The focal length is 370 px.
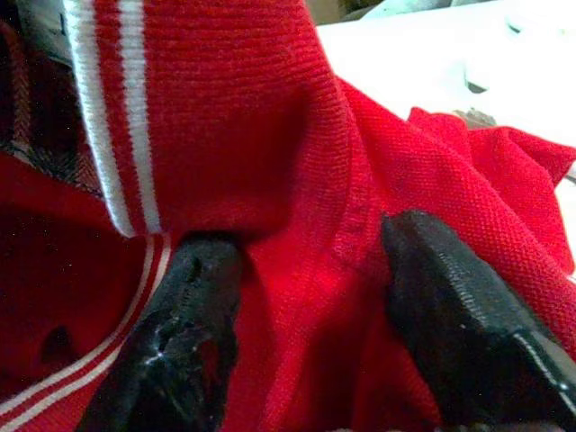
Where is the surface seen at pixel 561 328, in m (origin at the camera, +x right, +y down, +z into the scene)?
(0.057, 0.025, 0.077)

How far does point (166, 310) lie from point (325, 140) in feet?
0.162

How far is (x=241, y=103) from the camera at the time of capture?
0.222ft

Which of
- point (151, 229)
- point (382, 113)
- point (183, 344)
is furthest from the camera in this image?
point (382, 113)

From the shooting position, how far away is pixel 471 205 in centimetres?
9.4

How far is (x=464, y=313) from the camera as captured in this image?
0.060 metres

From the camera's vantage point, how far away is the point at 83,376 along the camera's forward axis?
9.7 cm

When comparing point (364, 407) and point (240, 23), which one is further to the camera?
point (364, 407)

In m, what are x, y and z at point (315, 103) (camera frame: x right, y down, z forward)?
(0.005, -0.022, 0.076)

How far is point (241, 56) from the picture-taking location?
64 mm

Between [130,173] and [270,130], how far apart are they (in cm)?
2.9

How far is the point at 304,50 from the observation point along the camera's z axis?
0.068m

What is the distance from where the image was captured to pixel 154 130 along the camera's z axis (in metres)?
0.063

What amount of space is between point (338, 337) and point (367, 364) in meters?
0.010

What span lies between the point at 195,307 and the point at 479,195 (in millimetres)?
76

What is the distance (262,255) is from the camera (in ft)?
0.333

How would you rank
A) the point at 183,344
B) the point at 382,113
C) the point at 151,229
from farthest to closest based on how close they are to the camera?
the point at 382,113
the point at 151,229
the point at 183,344

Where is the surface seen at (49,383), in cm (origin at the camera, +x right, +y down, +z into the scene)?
(-6.3, 4.5, 9.4)

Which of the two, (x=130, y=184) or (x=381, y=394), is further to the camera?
(x=381, y=394)

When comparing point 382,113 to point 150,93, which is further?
point 382,113

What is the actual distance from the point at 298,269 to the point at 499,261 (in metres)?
0.050

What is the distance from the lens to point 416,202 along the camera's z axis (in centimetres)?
10.7

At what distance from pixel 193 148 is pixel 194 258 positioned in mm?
23
